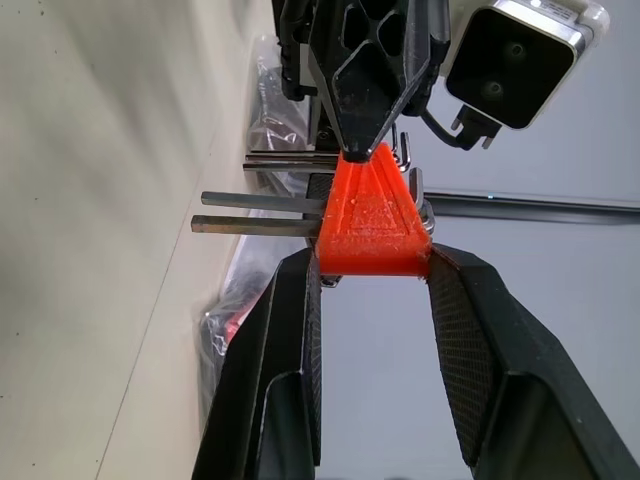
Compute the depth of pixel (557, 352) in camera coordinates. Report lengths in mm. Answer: 62
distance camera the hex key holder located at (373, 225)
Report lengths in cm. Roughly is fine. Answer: 10
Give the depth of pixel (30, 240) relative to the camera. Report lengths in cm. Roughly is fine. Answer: 16
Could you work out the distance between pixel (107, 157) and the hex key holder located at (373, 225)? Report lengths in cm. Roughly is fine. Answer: 16
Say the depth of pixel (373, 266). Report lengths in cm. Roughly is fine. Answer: 10
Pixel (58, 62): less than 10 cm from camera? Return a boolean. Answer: False
